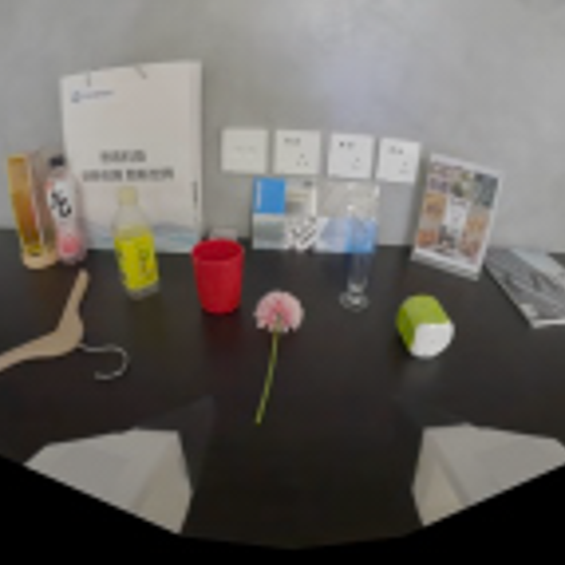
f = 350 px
the yellow bottle at x=136, y=254 → the red cup at x=219, y=274 length:
132 millimetres
the pink flower at x=278, y=314 depth:
461 millimetres
sensor-to-point x=345, y=274 distance:
604 millimetres
